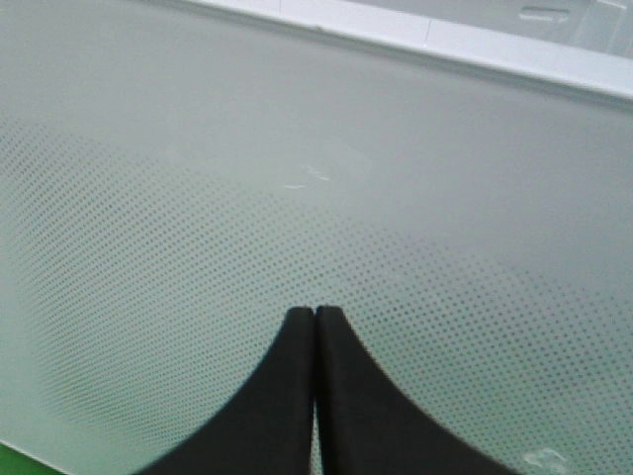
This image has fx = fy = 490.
Input: Give me the range from the camera to the spot at 419,441. Give it in cm.
Output: 6.5 centimeters.
Input: For this image, determine the depth of the spot at 169,461. Give it in cm.
Output: 6.0 centimeters.
Input: between the spot at 410,424 and the spot at 309,362 which is further from camera
Output: The spot at 309,362.
